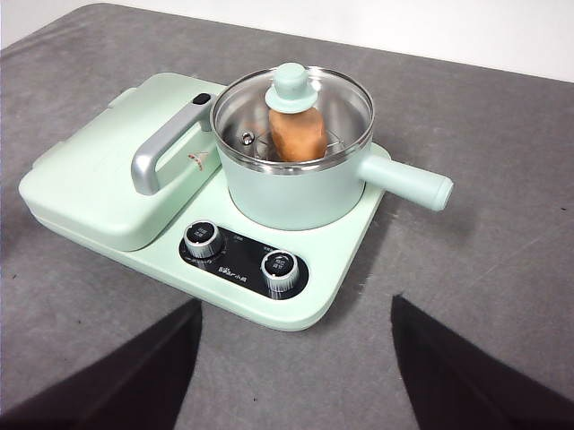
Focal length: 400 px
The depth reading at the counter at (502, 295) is forty-one centimetres.
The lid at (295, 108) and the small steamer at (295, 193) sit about eight centimetres from each other.
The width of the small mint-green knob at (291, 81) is four centimetres.
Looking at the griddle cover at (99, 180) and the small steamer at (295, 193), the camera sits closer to the small steamer.
